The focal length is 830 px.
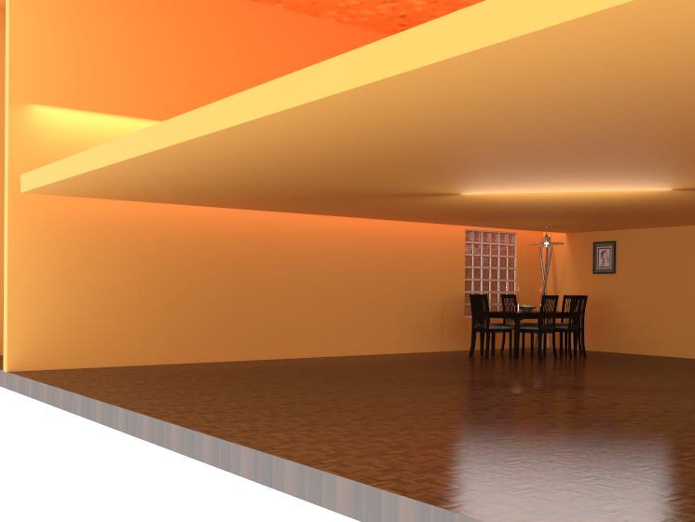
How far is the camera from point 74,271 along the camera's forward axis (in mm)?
8322

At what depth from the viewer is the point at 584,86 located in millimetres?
3643

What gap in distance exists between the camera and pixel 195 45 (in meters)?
9.25

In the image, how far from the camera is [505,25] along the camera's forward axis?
2.99 meters

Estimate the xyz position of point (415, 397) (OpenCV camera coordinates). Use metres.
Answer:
(0.53, 1.07, 6.46)

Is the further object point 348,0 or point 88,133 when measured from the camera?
point 348,0

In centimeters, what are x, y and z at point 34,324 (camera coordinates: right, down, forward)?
(-313, 63, 806)

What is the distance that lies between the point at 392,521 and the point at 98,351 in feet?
19.0

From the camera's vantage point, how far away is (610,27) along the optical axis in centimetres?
285

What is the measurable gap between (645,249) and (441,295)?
2.81 metres

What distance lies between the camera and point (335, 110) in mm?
4106

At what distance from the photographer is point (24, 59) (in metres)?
8.08

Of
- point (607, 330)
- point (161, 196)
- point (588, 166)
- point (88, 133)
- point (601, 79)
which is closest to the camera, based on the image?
point (601, 79)

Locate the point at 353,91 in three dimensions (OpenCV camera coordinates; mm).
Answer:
(25, -752, 3726)

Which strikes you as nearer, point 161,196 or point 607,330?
point 161,196

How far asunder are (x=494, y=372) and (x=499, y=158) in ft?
11.7

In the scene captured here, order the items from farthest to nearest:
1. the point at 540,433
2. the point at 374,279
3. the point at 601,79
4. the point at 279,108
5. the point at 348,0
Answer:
1. the point at 374,279
2. the point at 348,0
3. the point at 540,433
4. the point at 279,108
5. the point at 601,79

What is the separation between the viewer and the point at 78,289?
8347mm

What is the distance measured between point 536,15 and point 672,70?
0.83 m

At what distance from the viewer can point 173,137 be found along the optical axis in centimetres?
506

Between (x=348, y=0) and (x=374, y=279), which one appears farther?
(x=374, y=279)

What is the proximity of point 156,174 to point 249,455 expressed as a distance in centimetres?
287

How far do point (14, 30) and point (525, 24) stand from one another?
6.57 meters
